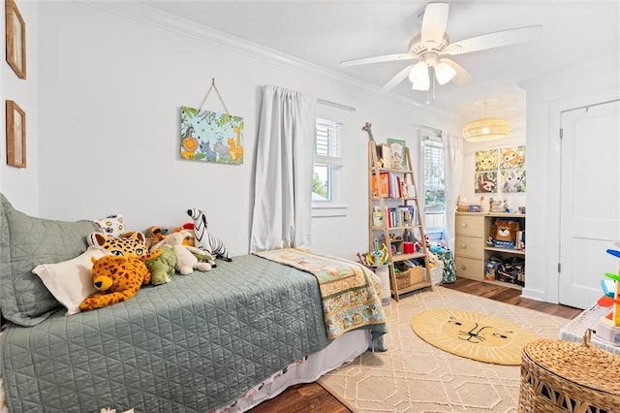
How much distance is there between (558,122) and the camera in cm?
307

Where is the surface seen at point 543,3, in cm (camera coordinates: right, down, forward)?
(159, -138, 197)

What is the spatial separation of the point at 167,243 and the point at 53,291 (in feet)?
2.60

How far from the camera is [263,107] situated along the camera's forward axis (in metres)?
2.65

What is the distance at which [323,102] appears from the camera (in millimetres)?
3105

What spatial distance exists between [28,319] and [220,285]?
771mm

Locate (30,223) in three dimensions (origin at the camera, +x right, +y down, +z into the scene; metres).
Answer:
(-1.26, 0.08, 1.31)

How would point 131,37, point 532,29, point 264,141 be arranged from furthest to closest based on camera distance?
point 264,141, point 131,37, point 532,29

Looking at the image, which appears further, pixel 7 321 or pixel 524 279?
pixel 524 279

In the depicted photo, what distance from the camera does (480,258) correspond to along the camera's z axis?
410cm

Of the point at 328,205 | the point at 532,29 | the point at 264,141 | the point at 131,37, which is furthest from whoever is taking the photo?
the point at 328,205

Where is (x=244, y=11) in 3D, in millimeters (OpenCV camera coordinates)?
(-475, -1417, 2115)

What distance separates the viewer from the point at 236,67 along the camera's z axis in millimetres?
2545

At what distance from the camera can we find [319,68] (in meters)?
3.00

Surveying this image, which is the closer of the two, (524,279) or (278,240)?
(278,240)

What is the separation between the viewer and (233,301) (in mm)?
1489

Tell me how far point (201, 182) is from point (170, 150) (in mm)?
332

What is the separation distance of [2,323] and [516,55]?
13.0 feet

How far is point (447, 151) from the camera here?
4.36m

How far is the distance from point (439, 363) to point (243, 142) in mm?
2275

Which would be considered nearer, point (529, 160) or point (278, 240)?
point (278, 240)

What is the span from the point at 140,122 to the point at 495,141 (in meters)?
4.67

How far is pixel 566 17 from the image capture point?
84.7 inches
